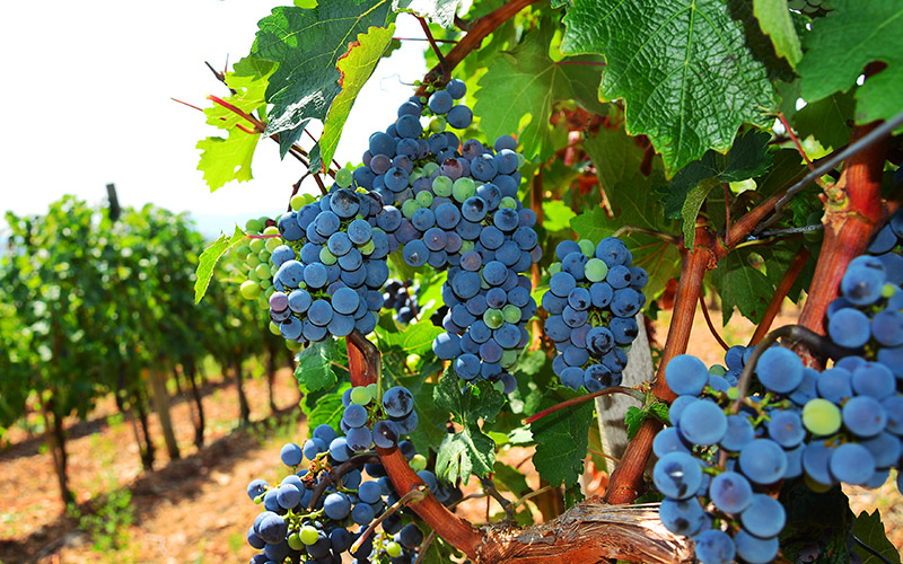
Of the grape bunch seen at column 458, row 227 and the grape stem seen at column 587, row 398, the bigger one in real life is the grape bunch.
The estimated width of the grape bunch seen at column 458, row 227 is 3.2 in.
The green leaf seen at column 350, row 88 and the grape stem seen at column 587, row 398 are 8.1 in apart.
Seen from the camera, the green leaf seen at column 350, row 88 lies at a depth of 15.6 in.
